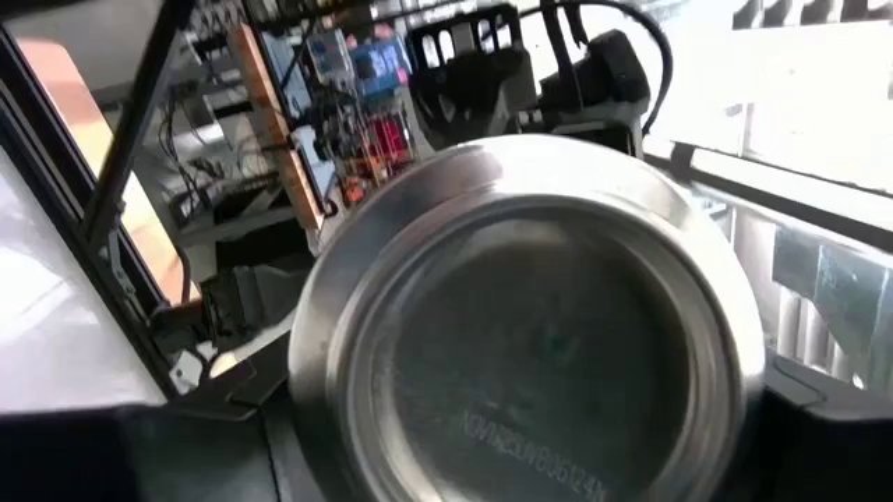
> Along the viewing direction, how far away is the silver can?
(1) 4.6 cm
(2) 7.2 cm
2
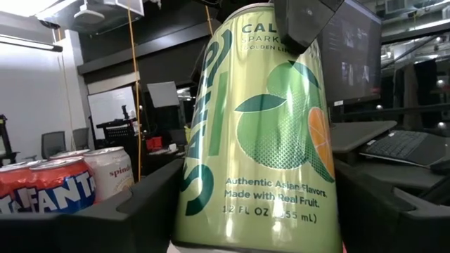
> Along the viewing direction, how far away is the red can near (15, 172)?
(1) 86.8 cm
(2) 48.4 cm
(3) 27.1 cm
(4) 15.1 cm
3
